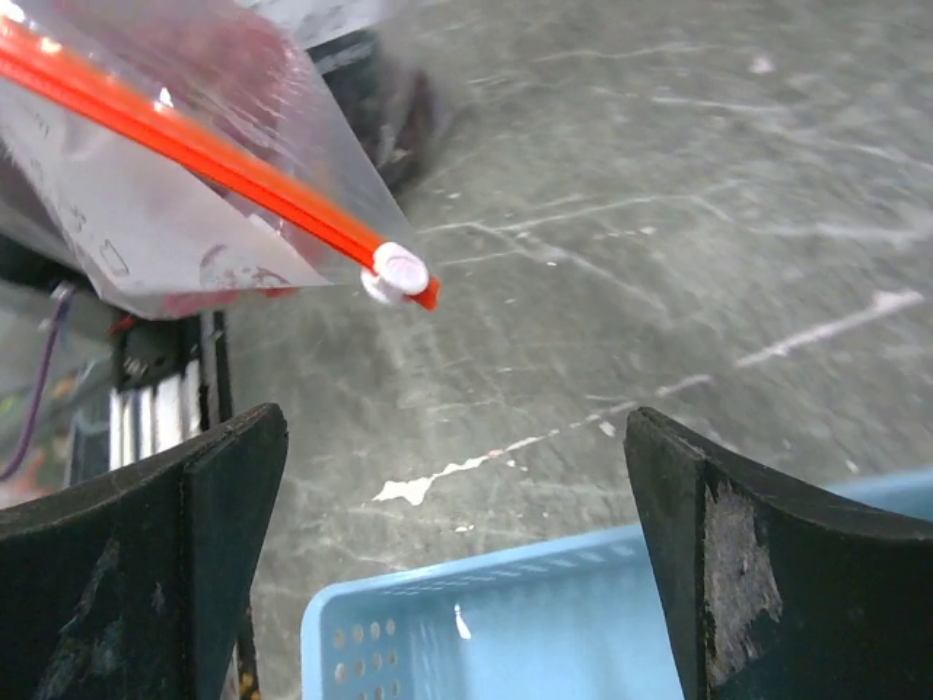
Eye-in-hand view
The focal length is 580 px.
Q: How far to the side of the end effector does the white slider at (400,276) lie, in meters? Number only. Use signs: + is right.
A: -0.017
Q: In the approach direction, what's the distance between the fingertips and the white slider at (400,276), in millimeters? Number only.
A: 28
